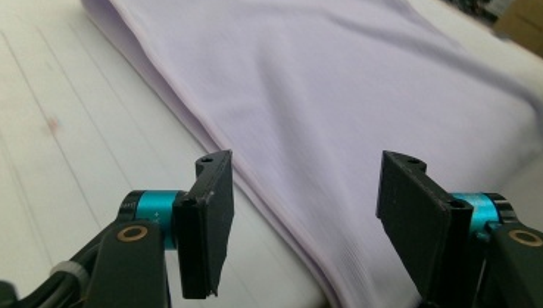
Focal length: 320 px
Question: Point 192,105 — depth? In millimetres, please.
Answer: 203

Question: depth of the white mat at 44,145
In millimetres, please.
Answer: 158

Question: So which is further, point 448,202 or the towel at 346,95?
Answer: towel at 346,95

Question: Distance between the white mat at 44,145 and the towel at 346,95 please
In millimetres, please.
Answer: 205

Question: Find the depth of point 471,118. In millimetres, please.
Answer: 281

